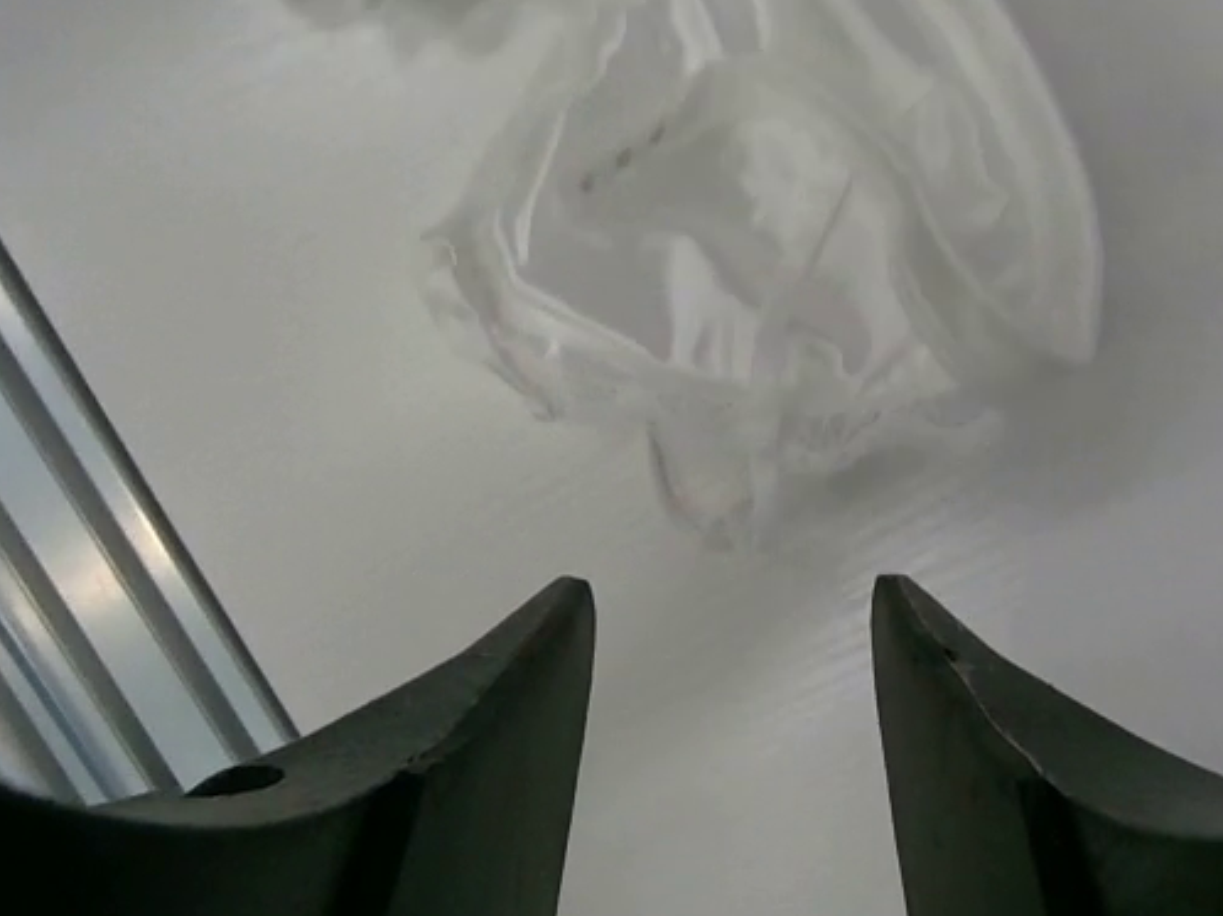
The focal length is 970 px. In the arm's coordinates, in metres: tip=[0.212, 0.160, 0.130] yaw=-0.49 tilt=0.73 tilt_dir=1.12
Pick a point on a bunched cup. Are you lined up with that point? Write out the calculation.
Bunched cup: pixel (779, 217)
Spot straight below the gripper: (752, 481)
Gap right in the picture ≈ 0.007 m
Gap up in the picture ≈ 0.072 m
Picture right, in the arm's axes = (cos(yaw), sin(yaw)) = (cos(-0.49), sin(-0.49)) = (0.882, -0.471)
Picture up, in the arm's axes = (-sin(yaw), cos(yaw)) = (0.471, 0.882)
Move = gap right · picture right + gap up · picture up = 0.007 · (0.882, -0.471) + 0.072 · (0.471, 0.882) = (0.040, 0.060) m
Goal = tip + move = (0.212, 0.160) + (0.040, 0.060) = (0.252, 0.220) m
Length of the move = √(0.040² + 0.060²) = 0.072 m
Lined up (within 0.02 m)? 0.072 ≥ 0.02, so no
